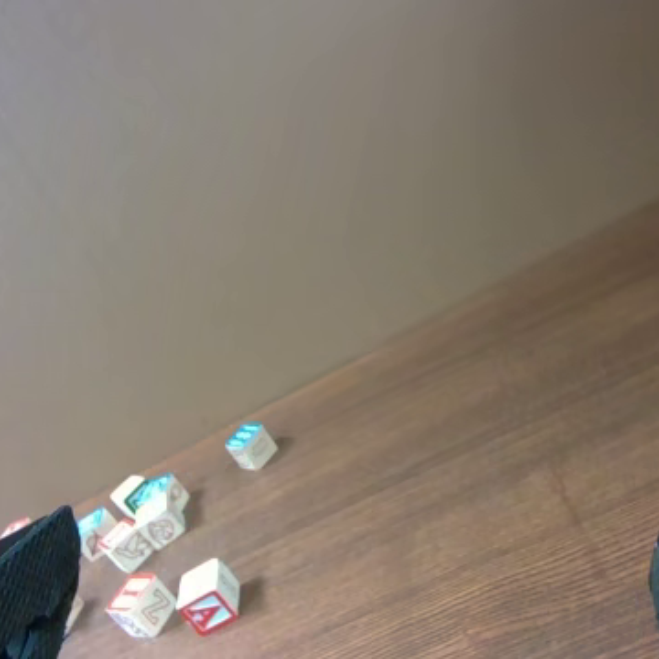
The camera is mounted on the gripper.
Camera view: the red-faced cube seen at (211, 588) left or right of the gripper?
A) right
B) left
B) left

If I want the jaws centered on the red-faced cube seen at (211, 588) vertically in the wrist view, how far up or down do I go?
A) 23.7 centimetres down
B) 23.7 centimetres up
A) 23.7 centimetres down

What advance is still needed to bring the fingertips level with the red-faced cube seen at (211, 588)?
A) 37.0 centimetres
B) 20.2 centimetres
B) 20.2 centimetres

